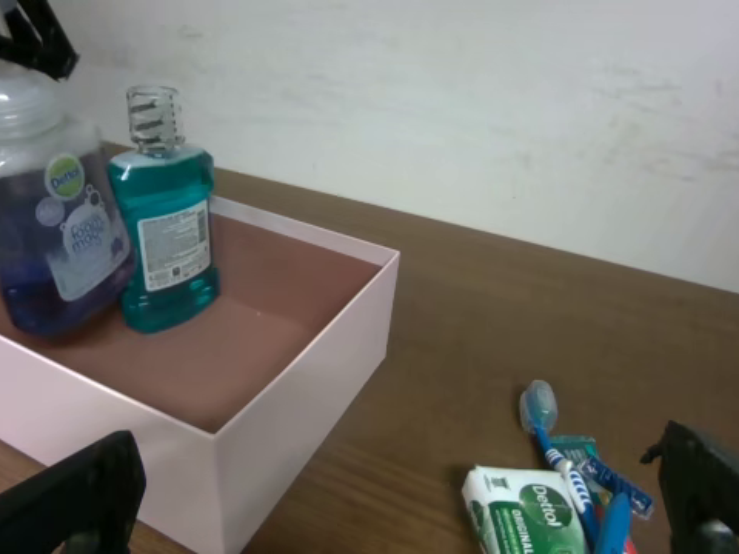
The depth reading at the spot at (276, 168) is 69.1 centimeters.
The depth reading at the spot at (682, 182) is 51.6 centimeters.
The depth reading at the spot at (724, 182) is 50.2 centimeters.
